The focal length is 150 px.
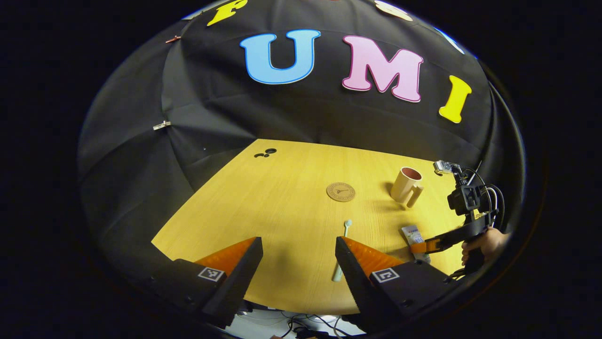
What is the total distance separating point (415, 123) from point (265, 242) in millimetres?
775

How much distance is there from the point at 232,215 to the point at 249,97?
1.831ft

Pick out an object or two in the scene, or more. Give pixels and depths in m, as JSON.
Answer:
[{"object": "toothbrush", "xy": [338, 274], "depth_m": 0.219}, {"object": "coaster", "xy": [340, 191], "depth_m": 0.436}, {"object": "cup", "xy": [405, 185], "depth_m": 0.354}, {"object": "wooden table", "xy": [277, 207], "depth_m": 0.380}, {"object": "toothpaste tube", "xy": [414, 235], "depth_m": 0.267}]

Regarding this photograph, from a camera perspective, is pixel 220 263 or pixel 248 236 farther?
pixel 248 236

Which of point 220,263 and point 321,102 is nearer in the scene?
point 220,263

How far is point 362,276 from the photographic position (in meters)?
0.073

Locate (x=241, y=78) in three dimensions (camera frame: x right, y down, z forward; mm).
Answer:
(-257, -468, 495)

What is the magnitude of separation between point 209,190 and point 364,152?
2.227 feet

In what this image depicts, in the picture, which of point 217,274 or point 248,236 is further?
point 248,236

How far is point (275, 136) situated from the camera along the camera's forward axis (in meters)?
0.709

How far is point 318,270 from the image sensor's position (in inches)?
9.22

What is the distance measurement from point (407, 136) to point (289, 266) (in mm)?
749

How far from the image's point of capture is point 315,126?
2.124 ft

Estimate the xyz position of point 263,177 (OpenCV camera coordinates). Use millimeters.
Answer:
(-125, 13, 491)

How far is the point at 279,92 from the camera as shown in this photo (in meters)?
0.538

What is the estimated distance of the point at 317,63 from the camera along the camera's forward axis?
0.424 m

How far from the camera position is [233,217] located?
340mm

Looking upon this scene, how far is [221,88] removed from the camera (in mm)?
522
